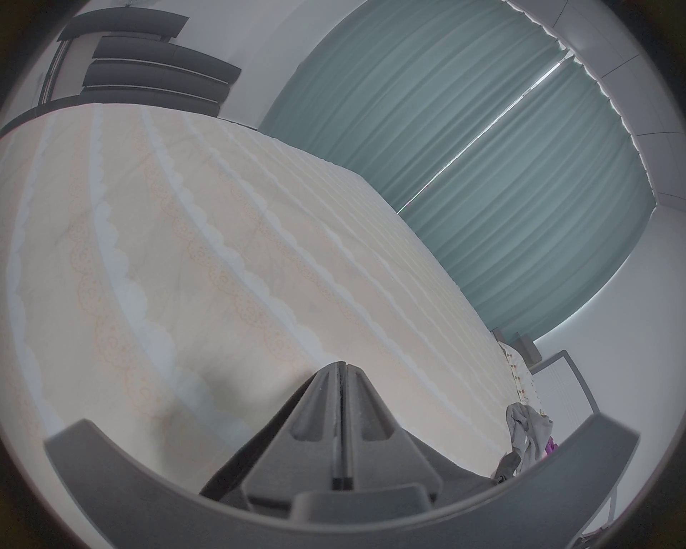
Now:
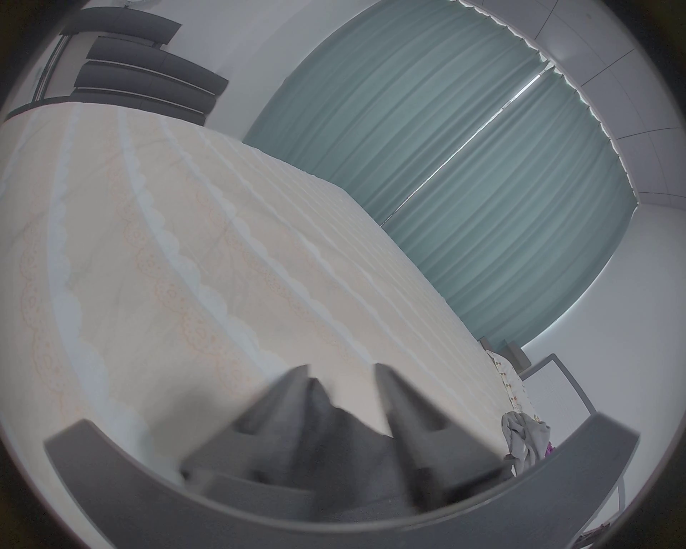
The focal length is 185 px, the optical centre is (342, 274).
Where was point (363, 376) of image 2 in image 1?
[381, 353]
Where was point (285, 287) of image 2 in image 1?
[314, 273]
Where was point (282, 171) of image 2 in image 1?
[302, 160]
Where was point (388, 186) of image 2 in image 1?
[406, 172]
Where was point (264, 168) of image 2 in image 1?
[285, 159]
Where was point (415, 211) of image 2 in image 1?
[433, 197]
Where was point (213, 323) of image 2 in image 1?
[259, 303]
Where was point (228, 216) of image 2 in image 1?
[261, 209]
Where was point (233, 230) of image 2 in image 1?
[267, 222]
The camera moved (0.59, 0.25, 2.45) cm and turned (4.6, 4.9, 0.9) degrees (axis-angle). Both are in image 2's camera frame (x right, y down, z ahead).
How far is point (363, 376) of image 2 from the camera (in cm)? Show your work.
Same point in image 1: (381, 353)
Lens distortion: too large to triangulate
Estimated depth ≈ 14.9 cm
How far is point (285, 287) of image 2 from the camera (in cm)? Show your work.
Same point in image 1: (314, 273)
Lens distortion: small
Corrected for the turn = (314, 273) rotated by (-4.6, -4.9, -0.9) degrees = (298, 289)
Shift in x = 298 - 285 = 13 px
Pixels from centre = 298 - 342 = -44 px
Depth = (focal length * move right - pixels from centre * move ahead) / shift = (185 * 0.59 - (-44) * 2.45) / 13 = (109.15 - (-107.8)) / 13 = 216.95 / 13 = 16.7 cm
